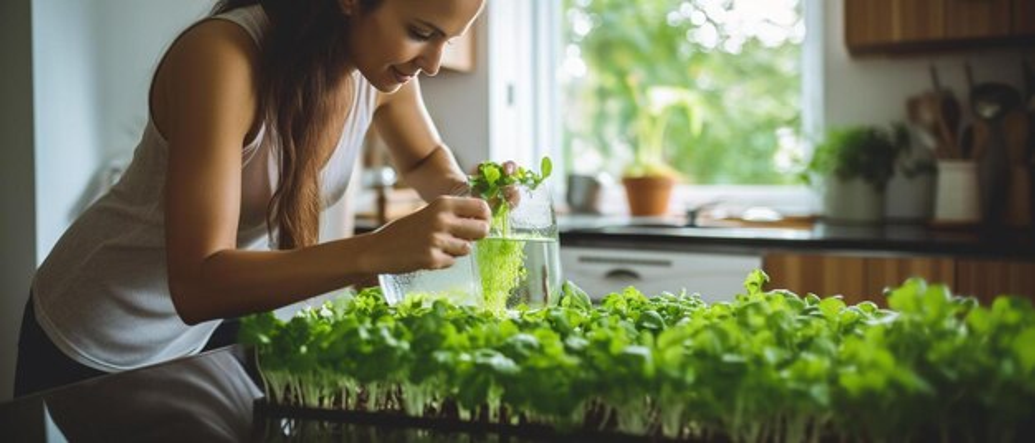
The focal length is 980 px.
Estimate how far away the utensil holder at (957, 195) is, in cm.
273.4
